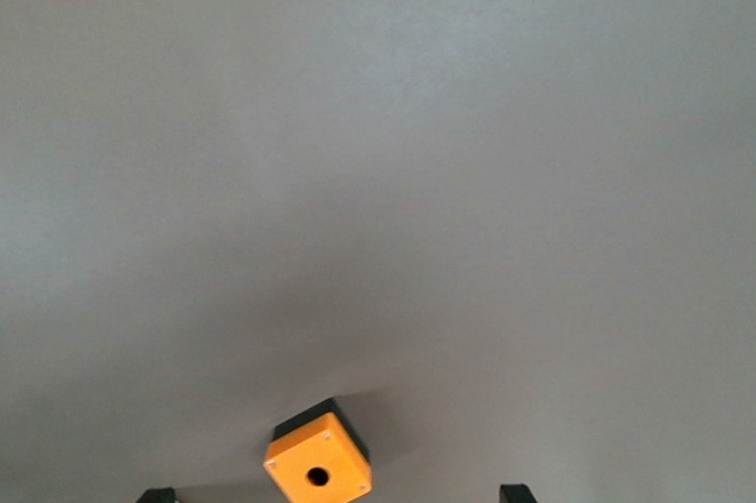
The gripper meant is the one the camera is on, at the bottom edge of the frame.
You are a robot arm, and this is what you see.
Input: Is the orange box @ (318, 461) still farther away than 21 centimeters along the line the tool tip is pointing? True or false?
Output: true
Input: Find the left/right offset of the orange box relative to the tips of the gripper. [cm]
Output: left: 3.8 centimeters
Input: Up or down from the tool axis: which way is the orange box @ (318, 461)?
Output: down
